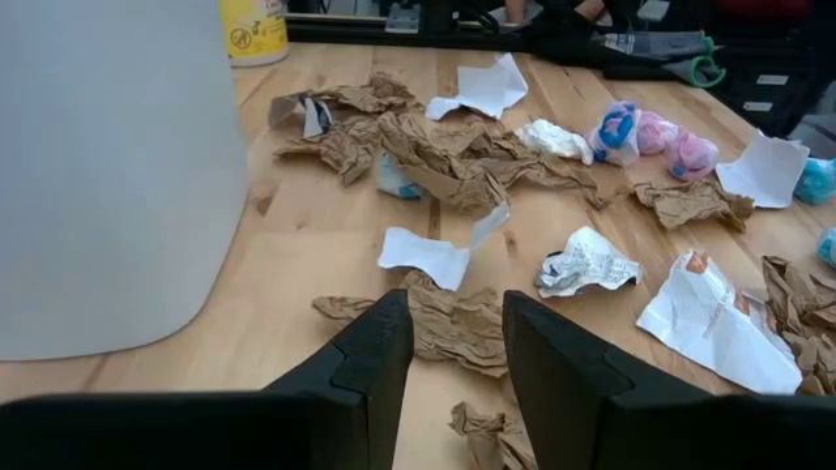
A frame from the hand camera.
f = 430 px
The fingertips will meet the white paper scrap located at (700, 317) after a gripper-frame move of 5.9 inches right, 2.8 inches down and 4.6 inches forward.
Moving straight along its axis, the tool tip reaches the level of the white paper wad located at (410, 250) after 6.3 inches.
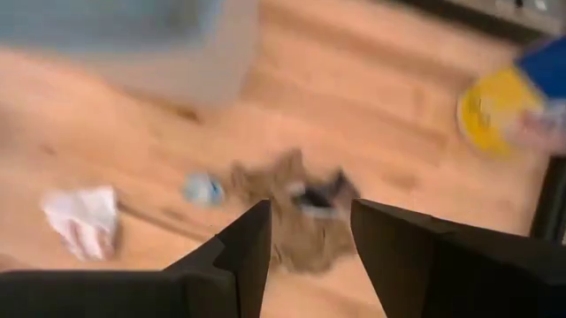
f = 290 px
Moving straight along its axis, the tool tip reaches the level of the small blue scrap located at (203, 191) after 7.9 inches.
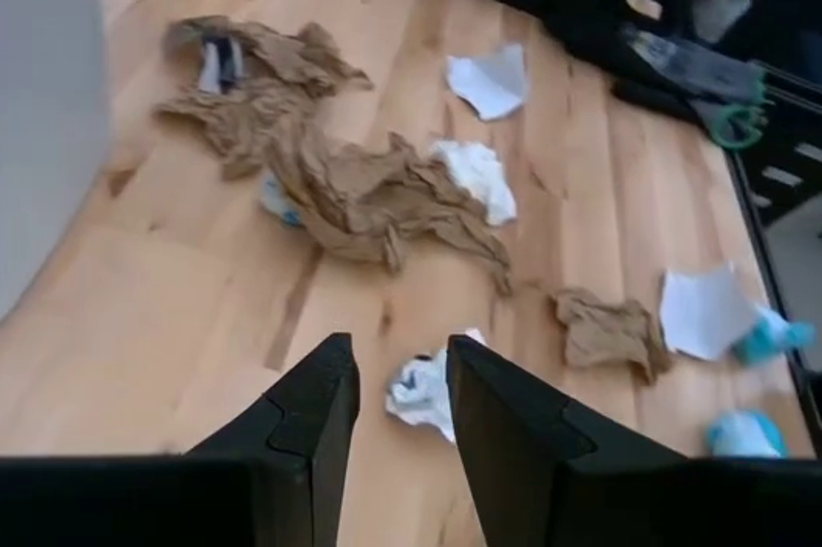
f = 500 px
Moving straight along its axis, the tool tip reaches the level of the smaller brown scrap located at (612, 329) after 8.2 inches.
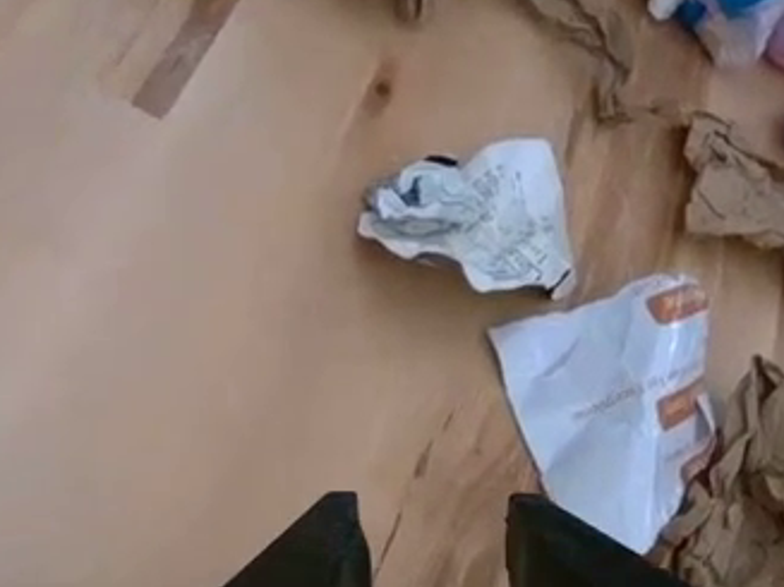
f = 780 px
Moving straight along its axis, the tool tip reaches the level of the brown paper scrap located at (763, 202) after 7.9 inches.
